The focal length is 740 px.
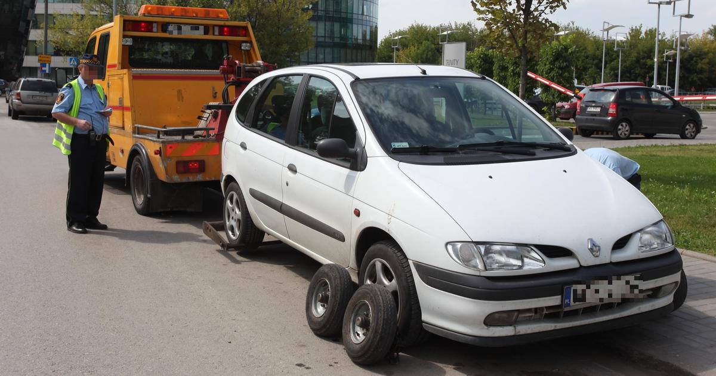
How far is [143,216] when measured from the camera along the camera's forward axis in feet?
30.6

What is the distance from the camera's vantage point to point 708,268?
638 centimetres

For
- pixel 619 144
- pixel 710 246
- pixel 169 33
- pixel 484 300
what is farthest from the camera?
pixel 619 144

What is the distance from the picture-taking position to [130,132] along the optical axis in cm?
972

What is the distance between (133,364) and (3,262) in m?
3.11

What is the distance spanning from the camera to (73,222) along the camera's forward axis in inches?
327

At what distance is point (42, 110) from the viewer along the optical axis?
30.6m

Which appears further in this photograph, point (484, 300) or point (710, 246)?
point (710, 246)

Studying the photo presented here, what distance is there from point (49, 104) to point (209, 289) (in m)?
27.4

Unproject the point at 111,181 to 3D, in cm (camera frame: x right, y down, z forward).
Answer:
(-415, -11, 1241)

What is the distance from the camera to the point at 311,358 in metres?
4.57

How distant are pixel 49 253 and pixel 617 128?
18214 millimetres

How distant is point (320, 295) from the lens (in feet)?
16.5

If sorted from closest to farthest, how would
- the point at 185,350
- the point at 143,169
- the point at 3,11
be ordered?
the point at 185,350 < the point at 143,169 < the point at 3,11

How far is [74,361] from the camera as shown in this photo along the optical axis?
4465 millimetres

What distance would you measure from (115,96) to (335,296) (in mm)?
6754

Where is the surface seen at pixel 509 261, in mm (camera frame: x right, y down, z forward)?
(830, 399, 4020)

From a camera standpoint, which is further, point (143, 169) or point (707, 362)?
point (143, 169)

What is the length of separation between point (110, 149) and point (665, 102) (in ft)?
56.6

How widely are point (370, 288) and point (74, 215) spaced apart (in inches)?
201

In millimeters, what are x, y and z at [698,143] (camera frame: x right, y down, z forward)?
(9270, -1208, 20000)

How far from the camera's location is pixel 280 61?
112 feet

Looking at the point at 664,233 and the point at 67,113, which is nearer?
the point at 664,233
